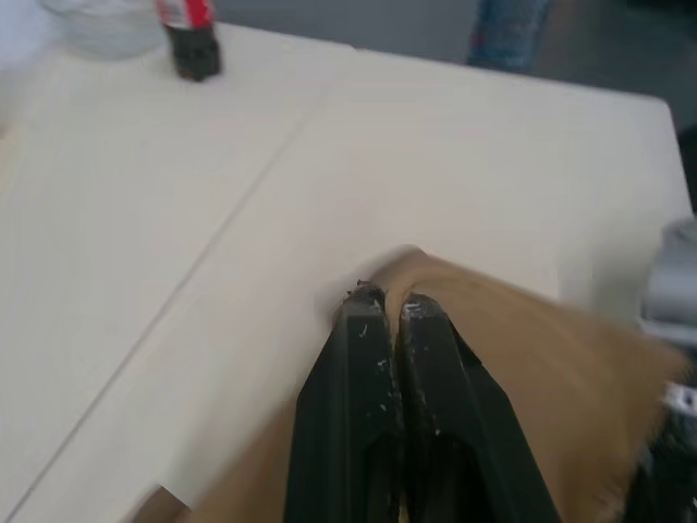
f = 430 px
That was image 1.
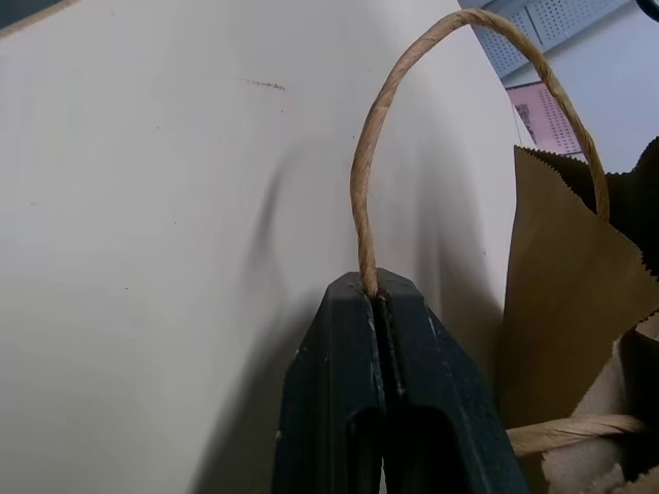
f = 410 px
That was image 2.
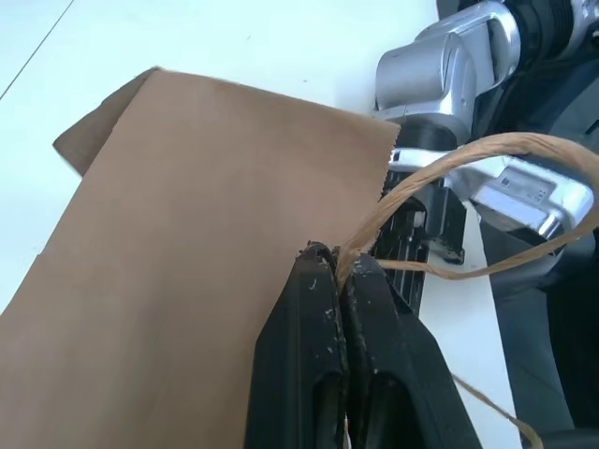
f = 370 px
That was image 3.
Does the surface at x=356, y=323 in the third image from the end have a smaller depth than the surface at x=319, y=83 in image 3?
yes
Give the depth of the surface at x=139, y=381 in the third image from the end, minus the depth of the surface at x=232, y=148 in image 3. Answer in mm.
137 mm
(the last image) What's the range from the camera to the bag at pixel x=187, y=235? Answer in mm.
125 mm
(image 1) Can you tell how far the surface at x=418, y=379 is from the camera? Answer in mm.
63 mm
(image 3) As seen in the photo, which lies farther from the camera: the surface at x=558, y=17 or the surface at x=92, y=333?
the surface at x=558, y=17
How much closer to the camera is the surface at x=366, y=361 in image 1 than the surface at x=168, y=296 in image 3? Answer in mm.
48 mm
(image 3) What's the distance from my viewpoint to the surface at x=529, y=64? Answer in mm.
273 mm
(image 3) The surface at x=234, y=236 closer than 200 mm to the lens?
yes
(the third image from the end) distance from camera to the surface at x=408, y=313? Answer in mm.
81 mm
